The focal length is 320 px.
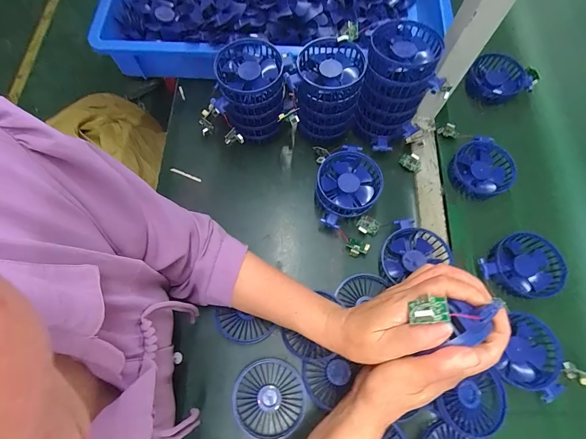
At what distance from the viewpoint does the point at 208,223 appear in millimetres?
389

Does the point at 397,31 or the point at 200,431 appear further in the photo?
the point at 397,31

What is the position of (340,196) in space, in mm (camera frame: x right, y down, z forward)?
(65, -31, 450)

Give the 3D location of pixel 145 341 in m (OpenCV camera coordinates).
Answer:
(-0.127, 0.105, 0.266)

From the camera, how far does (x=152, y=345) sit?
266 millimetres

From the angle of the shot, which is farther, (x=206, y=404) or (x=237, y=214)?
(x=237, y=214)

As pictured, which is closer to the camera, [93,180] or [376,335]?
[93,180]

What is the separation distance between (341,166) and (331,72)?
12.5 cm

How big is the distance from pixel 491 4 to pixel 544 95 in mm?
299

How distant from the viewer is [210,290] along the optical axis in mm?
363

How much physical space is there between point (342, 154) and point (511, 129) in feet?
1.064

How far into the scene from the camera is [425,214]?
1.583 feet

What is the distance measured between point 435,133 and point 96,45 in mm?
558

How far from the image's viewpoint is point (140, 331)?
267 mm

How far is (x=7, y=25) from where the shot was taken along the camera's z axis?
0.300 meters

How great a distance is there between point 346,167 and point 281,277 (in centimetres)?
19.9

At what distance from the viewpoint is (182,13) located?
1.814ft

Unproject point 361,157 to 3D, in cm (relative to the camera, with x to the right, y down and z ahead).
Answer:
(9.7, -8.9, 46.9)

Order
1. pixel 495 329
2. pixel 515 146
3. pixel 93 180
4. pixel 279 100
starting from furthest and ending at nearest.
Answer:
pixel 515 146 > pixel 279 100 > pixel 495 329 > pixel 93 180

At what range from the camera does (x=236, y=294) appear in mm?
367

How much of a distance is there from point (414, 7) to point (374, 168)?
1.237 ft

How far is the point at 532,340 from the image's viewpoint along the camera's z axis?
41.3 centimetres

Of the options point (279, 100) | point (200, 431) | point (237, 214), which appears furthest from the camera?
point (237, 214)
